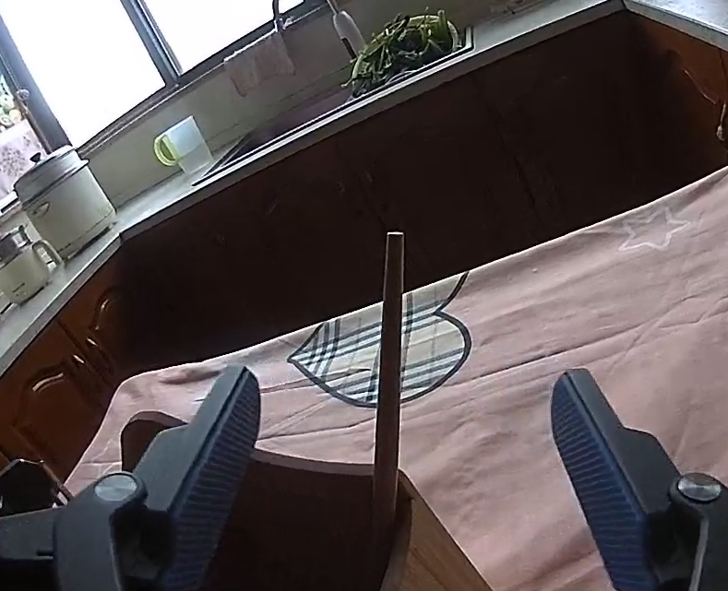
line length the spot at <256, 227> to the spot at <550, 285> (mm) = 1069
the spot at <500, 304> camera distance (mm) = 444
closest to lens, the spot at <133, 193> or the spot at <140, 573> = spot at <140, 573>
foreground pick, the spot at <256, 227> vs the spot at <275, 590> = spot at <275, 590>
